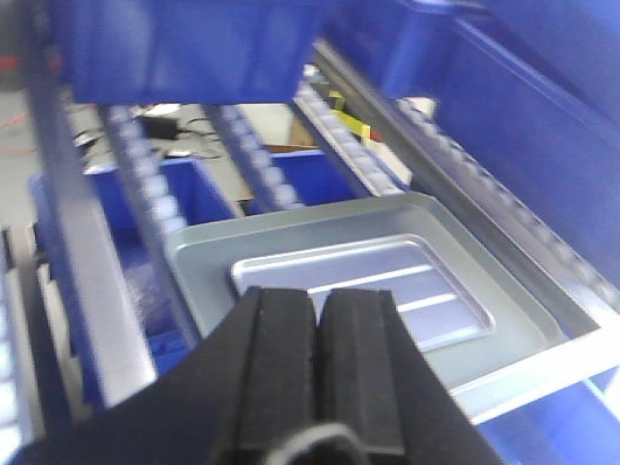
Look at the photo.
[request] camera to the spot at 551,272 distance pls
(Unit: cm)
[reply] 66.3 centimeters
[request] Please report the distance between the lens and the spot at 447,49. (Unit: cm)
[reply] 86.7 centimeters
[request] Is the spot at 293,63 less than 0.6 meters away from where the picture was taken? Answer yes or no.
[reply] No
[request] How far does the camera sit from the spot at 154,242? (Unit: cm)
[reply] 55.8 centimeters
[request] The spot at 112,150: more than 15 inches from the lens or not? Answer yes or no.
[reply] Yes
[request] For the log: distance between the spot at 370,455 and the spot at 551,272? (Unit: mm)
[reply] 646 millimeters
